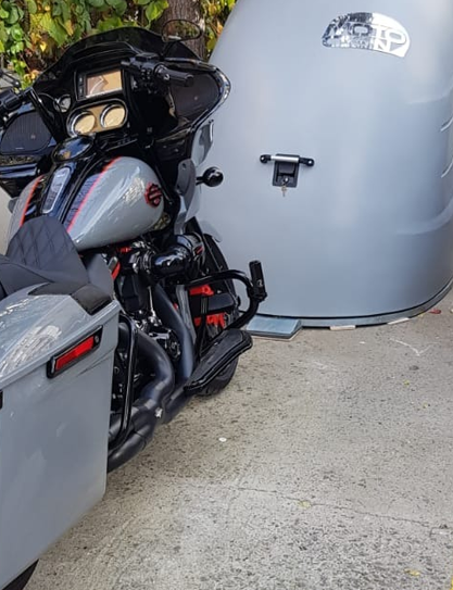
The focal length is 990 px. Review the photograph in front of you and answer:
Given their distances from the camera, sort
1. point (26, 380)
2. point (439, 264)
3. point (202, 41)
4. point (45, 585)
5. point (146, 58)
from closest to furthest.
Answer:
point (26, 380) → point (45, 585) → point (146, 58) → point (439, 264) → point (202, 41)

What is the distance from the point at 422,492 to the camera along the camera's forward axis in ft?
12.1

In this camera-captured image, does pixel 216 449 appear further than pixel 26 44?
No

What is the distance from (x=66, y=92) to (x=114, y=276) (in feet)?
2.63

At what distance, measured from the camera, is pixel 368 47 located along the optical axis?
5366mm

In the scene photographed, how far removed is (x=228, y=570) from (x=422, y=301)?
9.22 ft

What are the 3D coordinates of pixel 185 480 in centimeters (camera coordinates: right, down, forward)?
(-16, 71, 382)

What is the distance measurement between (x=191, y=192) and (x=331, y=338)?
5.18ft

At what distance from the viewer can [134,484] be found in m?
3.80

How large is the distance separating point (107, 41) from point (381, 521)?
82.2 inches

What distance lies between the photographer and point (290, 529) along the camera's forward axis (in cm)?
344

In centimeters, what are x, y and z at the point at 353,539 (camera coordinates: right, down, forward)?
(43, 82, 337)

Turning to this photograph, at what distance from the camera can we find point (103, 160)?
374 centimetres

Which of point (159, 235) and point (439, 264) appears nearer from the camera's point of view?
point (159, 235)

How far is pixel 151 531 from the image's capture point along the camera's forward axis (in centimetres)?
345

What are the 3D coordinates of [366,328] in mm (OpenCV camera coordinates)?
(765, 183, 5427)

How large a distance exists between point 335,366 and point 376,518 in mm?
1511

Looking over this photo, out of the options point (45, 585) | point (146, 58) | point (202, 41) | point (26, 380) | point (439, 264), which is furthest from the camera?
point (202, 41)

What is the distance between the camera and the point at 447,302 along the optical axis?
5893 millimetres

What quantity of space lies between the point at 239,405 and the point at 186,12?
433cm

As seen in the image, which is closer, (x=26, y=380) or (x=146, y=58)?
(x=26, y=380)

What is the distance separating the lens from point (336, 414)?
14.4 feet

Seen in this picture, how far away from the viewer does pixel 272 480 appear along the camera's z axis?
149 inches
